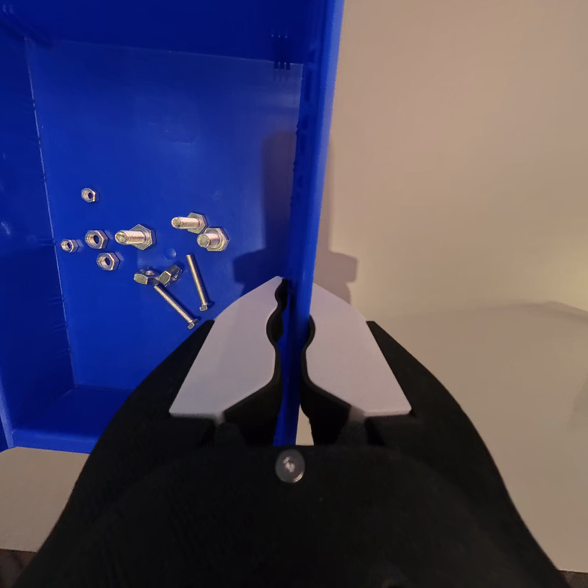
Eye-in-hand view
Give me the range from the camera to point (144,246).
0.184 metres

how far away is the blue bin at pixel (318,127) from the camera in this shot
0.085 metres

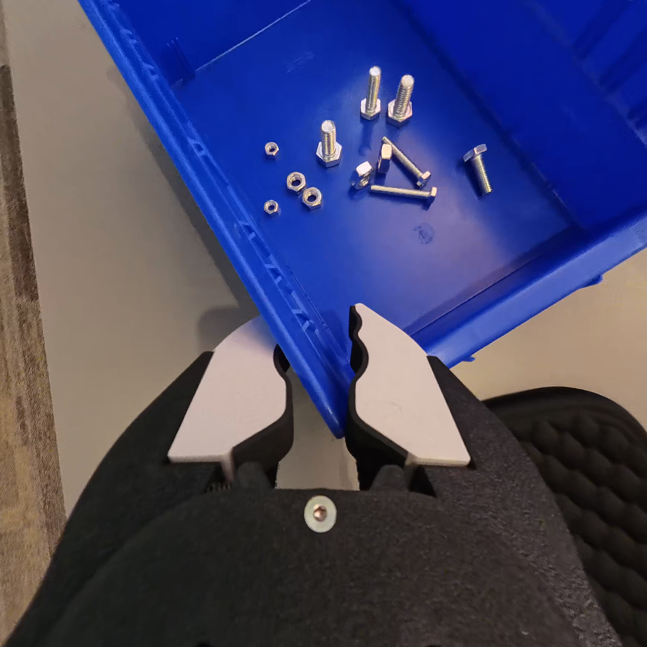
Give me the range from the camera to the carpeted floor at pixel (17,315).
0.996 metres

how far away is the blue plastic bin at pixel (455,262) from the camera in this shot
0.183 metres

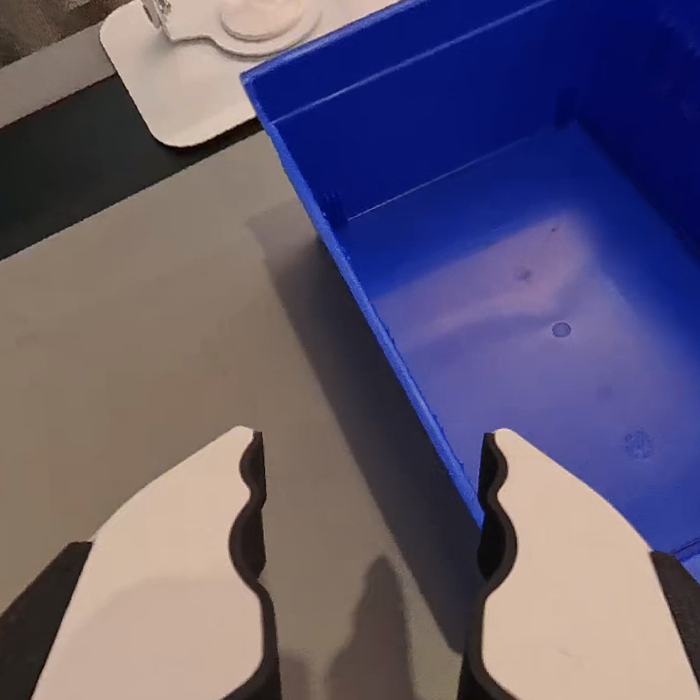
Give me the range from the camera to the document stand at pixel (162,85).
0.482 metres

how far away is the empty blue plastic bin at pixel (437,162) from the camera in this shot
0.394 metres

